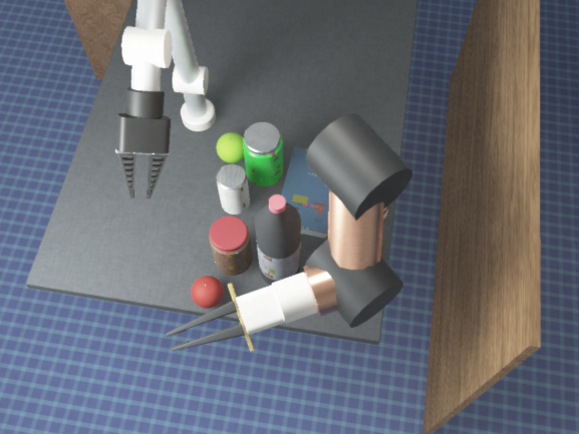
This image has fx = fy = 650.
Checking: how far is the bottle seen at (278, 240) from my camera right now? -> 1.21 m
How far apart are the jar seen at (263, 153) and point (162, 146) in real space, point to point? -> 0.32 m
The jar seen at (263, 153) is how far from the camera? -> 1.41 m
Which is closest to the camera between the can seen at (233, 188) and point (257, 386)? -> the can seen at (233, 188)
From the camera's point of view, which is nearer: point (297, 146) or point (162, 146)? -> point (162, 146)
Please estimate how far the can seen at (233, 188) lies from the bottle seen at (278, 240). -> 0.23 m
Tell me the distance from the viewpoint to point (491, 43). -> 2.03 m
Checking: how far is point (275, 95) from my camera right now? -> 1.66 m
